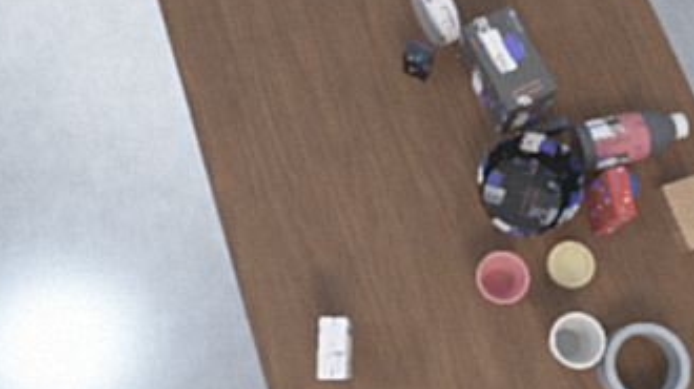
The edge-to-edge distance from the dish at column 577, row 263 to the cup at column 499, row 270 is 4cm.
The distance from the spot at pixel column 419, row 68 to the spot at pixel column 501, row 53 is 11cm.
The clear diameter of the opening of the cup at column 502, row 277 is 5cm.
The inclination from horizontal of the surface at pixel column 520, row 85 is 0°.
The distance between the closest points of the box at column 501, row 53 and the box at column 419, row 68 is 4cm.
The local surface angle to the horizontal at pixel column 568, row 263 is 1°.
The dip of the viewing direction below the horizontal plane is 77°.
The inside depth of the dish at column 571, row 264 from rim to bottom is 1cm.
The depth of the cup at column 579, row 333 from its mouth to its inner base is 7cm.
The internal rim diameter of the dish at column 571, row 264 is 5cm.
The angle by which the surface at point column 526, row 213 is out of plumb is 90°.
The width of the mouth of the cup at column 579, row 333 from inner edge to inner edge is 5cm.
